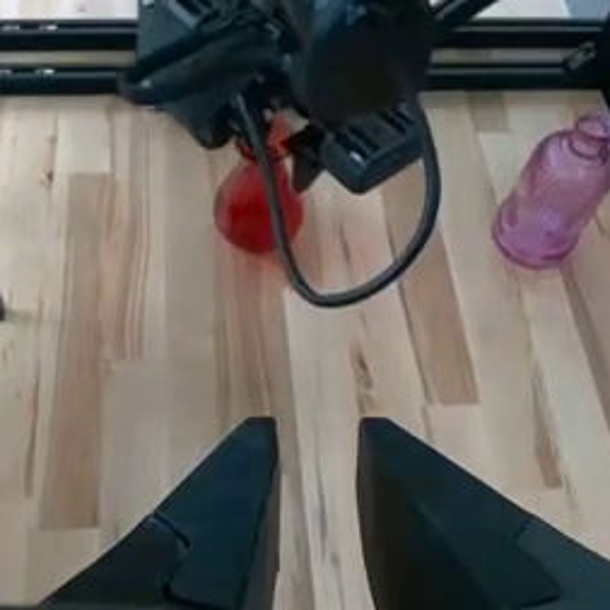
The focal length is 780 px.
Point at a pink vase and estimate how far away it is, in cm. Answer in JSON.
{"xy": [548, 210], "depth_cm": 57.5}
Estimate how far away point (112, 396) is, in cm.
54.3
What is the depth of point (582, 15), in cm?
78.1
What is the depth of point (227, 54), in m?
0.40
